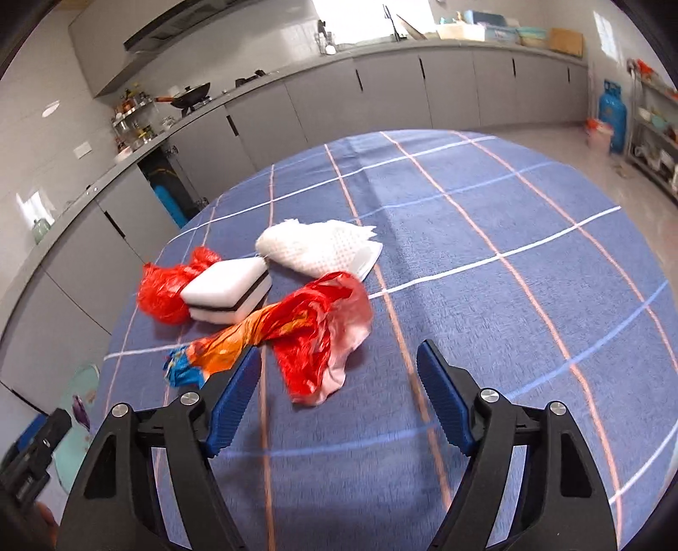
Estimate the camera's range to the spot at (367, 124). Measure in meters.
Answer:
1.462 meters.
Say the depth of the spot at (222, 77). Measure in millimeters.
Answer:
1434 millimeters.
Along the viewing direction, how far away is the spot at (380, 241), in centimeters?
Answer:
21.0 centimeters.
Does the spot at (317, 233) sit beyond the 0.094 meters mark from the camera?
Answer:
Yep.
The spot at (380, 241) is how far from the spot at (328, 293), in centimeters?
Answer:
8.5 centimeters.
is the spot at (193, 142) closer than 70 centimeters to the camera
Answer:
Nope.
